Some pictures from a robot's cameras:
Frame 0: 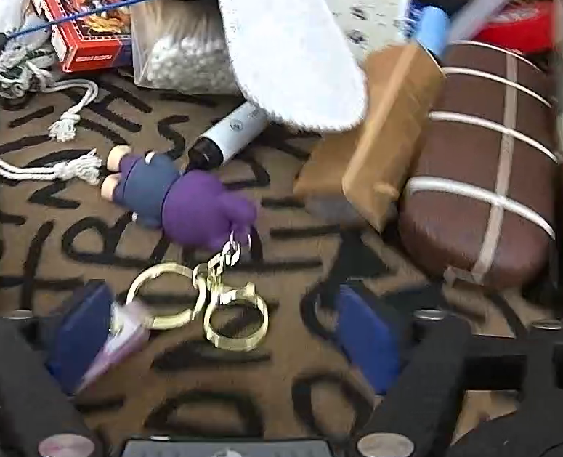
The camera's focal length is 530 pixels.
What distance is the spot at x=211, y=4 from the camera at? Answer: 263 mm.
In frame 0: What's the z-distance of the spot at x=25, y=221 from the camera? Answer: 219 mm.
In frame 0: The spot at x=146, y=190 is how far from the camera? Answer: 217 mm.
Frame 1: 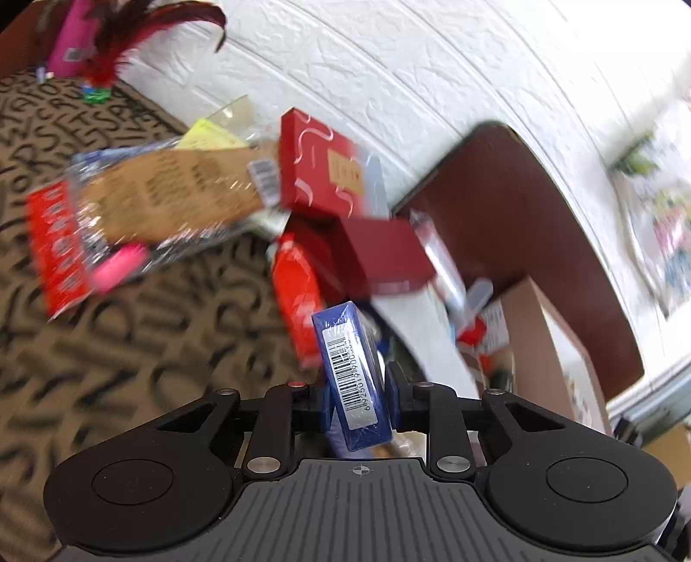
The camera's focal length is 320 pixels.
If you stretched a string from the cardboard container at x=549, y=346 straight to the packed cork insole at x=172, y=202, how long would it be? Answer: 426 mm.
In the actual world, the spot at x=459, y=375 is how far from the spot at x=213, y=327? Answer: 222 mm.
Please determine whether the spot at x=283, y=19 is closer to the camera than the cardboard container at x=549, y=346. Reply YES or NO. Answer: YES.
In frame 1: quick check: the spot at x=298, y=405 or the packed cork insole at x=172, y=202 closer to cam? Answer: The spot at x=298, y=405.
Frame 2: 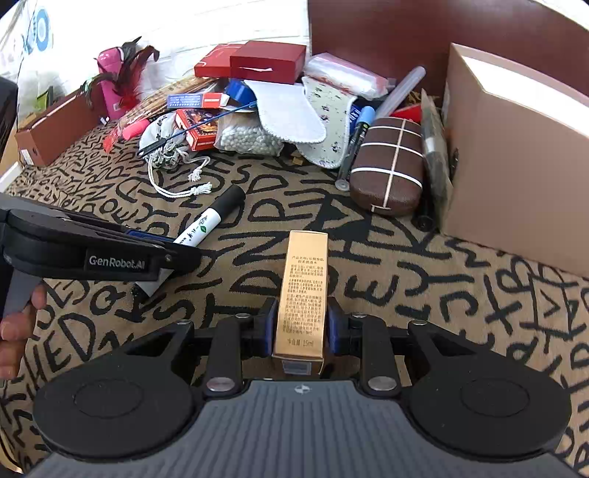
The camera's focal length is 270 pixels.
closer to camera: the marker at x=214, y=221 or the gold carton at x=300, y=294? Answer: The gold carton.
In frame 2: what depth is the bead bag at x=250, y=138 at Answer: 274 mm.
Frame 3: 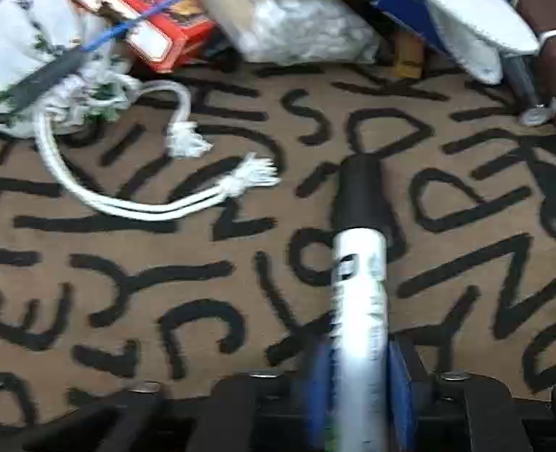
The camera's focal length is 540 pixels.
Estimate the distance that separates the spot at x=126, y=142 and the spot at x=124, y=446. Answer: 161 mm.
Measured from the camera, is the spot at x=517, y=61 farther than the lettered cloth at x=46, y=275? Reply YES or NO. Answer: YES.
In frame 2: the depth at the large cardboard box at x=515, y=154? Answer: 128 mm.
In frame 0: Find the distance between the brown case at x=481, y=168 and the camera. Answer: 204 mm.
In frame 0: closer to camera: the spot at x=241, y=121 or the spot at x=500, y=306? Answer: The spot at x=500, y=306.
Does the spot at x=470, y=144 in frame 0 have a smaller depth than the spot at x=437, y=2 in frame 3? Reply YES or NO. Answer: NO.
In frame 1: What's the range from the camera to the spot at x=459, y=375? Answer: 293 mm.
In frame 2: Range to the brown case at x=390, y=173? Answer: 208 mm.
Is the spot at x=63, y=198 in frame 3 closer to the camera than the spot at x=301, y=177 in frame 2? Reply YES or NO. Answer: YES.
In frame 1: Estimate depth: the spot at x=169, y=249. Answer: 197 mm.
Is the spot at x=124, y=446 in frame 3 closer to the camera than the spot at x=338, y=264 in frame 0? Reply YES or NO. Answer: YES.
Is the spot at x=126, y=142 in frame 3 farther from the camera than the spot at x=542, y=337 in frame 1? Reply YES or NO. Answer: NO.
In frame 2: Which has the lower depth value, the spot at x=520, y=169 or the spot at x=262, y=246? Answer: The spot at x=520, y=169.
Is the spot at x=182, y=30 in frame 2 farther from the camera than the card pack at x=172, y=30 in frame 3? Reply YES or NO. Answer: YES.
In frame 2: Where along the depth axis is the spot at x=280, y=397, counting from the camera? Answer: 53 mm.
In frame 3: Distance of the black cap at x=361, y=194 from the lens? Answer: 183 mm.
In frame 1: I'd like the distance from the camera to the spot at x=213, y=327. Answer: 213 mm.
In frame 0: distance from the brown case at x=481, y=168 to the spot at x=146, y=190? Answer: 134 mm.
